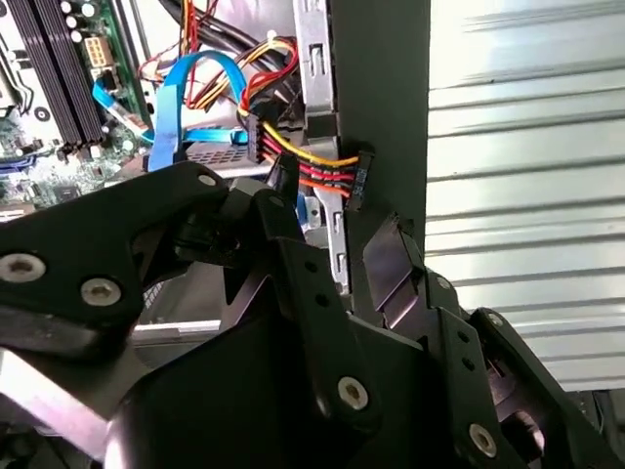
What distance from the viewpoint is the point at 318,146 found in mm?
167

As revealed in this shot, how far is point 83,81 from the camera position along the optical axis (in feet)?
0.952

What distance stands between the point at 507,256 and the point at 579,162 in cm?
10.5

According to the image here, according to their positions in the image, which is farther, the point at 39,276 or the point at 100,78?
the point at 100,78

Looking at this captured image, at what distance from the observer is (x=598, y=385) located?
0.458m

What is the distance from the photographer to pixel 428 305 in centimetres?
10.9

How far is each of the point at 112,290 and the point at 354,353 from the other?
4.4 centimetres

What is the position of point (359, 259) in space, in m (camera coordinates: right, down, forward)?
(0.024, 0.013, 0.187)

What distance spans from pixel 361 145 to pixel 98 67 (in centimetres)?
23.5

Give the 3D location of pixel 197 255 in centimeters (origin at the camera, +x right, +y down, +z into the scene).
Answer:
(-3.0, 0.6, 10.2)

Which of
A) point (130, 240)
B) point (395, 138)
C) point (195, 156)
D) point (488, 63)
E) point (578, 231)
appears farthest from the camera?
point (578, 231)

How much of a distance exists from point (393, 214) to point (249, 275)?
76 mm

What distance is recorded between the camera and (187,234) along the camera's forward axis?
0.324 ft

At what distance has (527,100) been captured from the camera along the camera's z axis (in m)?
0.314

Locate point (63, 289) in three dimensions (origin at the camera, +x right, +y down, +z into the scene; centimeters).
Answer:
(-3.9, 0.9, 6.1)

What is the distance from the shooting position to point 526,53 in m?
0.297

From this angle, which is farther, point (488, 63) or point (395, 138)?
point (488, 63)

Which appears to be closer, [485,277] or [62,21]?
[62,21]

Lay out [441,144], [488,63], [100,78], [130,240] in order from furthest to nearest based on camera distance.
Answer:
[441,144]
[488,63]
[100,78]
[130,240]

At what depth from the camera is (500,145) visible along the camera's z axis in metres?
0.331

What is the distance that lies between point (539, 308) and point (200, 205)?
0.422m

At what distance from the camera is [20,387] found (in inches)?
2.33

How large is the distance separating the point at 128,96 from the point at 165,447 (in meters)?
0.309
